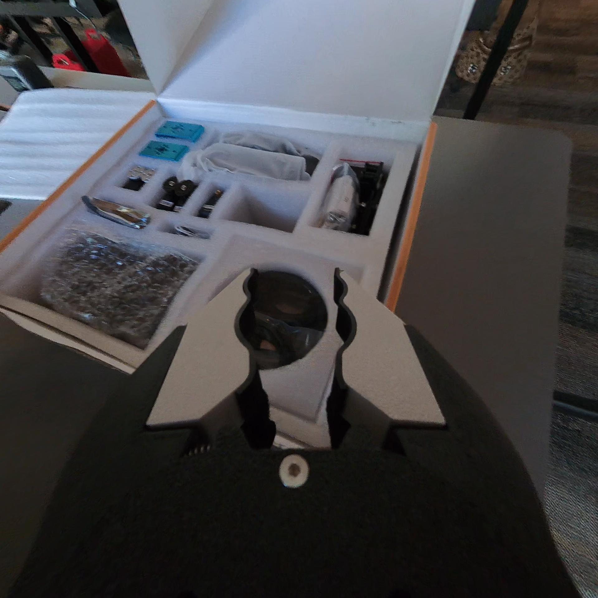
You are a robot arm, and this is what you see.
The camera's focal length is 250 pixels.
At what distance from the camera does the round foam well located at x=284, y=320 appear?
roughly 20.1 cm

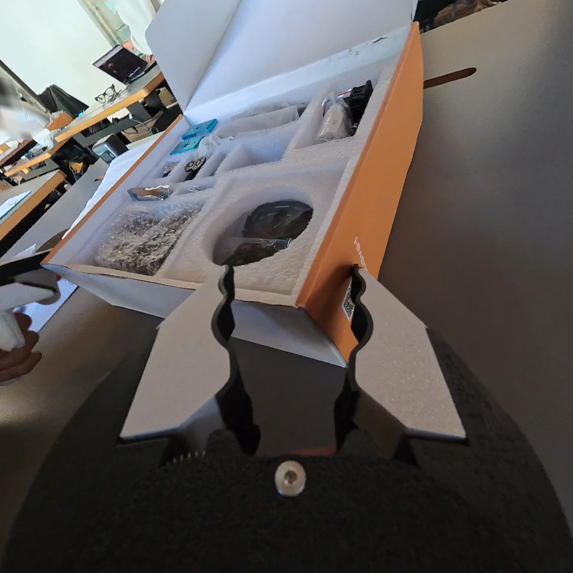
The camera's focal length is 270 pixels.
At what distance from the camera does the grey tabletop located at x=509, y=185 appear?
roughly 20.3 cm

